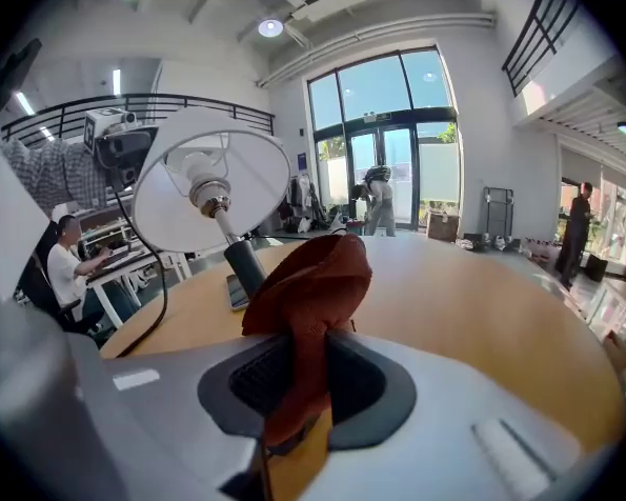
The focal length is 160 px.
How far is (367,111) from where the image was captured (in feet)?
9.090

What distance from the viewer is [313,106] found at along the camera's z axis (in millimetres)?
3383

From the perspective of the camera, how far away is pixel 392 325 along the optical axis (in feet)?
0.652

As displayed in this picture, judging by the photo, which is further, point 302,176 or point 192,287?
point 302,176

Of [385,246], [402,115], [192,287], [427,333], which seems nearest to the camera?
[427,333]

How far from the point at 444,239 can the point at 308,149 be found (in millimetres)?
3624

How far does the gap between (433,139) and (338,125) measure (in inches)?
84.93

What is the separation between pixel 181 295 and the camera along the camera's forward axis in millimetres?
320

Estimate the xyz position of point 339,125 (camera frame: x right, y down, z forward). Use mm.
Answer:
(632, -2993, 3225)

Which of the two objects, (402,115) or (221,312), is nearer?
(221,312)

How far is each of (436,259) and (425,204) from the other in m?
3.326

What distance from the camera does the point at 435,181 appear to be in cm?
258.6

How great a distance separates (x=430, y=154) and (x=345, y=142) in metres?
1.888

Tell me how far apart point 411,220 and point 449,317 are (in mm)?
3520

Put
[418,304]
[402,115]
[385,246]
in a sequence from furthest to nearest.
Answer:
[402,115] > [385,246] > [418,304]

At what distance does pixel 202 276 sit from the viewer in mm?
412

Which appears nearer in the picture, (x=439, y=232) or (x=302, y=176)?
(x=439, y=232)

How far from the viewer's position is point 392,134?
2693 mm

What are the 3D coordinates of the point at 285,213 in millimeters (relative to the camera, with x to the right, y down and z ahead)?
(-810, -1110, 4605)

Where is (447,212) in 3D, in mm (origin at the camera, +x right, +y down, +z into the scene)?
(2581, -744, 2475)

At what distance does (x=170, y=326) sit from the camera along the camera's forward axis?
0.719 ft

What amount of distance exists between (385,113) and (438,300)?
13.109ft

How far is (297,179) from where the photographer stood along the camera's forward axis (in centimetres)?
373.9
